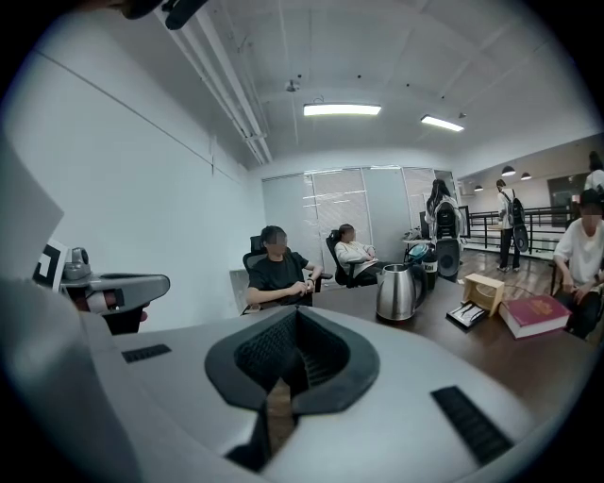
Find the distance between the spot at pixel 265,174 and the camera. 285.2 cm.
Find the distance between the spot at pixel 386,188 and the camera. 284.1 cm.
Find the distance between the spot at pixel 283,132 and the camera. 276.3 cm.
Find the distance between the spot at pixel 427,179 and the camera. 277.2 cm.
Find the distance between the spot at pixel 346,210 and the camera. 289.9 cm.
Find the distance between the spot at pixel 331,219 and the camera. 291.4 cm.
